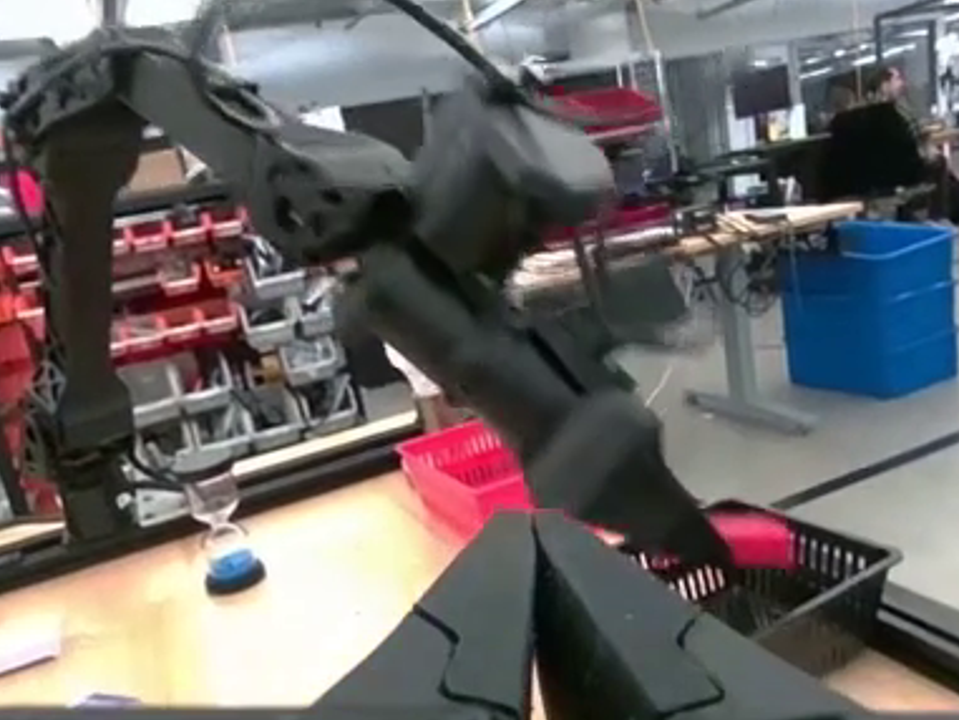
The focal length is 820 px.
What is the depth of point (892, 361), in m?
2.937
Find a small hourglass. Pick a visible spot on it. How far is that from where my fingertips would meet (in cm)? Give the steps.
Where the fingertips would meet: pixel (524, 544), depth: about 10.9 cm
Small hourglass: pixel (210, 494), depth: about 58.9 cm
Ahead = object depth - fingertip depth = 58.9 - 10.9 = 48.0 cm
Right of the fingertips: about -18.0 cm
Down from the fingertips: about 4.6 cm
Straight-line distance = sqrt(ahead^2 + right^2 + down^2) = sqrt(48.0^2 + (-18.0)^2 + 4.6^2) = 51.5 cm
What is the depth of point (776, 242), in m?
3.139
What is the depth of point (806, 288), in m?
3.148
